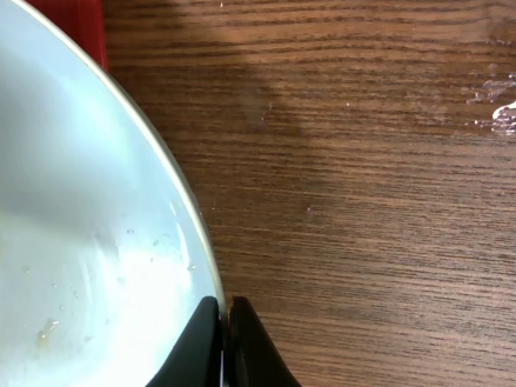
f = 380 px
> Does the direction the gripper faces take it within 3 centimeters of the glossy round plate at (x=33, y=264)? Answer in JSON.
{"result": false}
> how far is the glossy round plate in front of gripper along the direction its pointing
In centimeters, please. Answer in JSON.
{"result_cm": 2.2}
